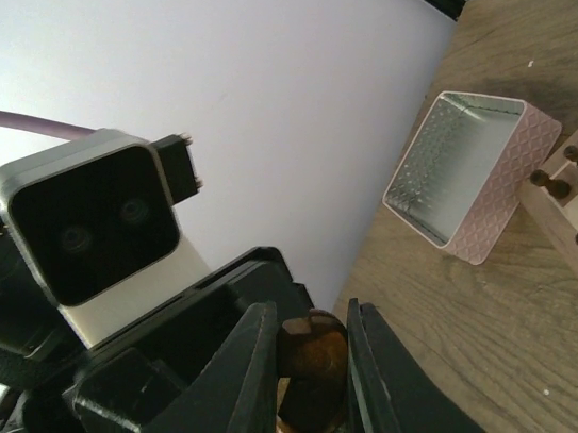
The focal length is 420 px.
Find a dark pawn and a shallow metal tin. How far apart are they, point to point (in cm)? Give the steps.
Dark pawn: at (558, 188), depth ≈ 34.6 cm
Shallow metal tin: at (478, 145), depth ≈ 51.5 cm
Offset across the image ≈ 5.0 cm
Depth offset = 51.5 - 34.6 = 16.9 cm
Distance = sqrt(offset across the image^2 + depth offset^2) = sqrt(5.0^2 + 16.9^2) = 17.6 cm
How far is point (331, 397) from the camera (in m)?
0.094
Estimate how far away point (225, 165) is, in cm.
68.0
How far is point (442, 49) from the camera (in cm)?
78.0
